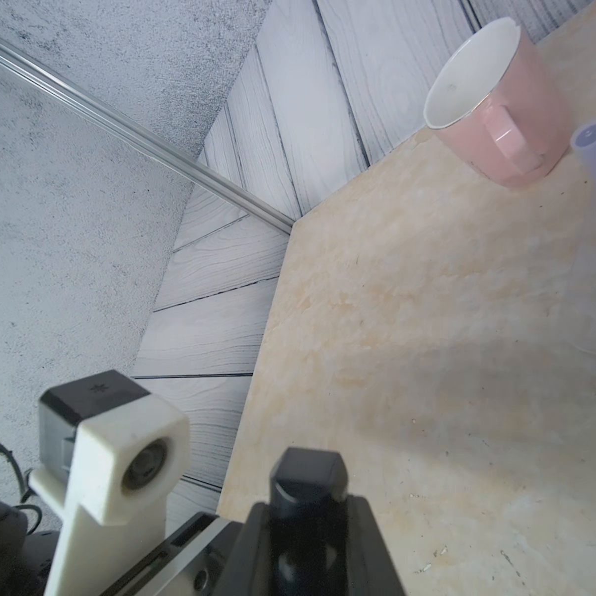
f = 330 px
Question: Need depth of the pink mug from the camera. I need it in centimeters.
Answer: 24.6 cm

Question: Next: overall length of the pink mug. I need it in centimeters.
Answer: 12.4 cm

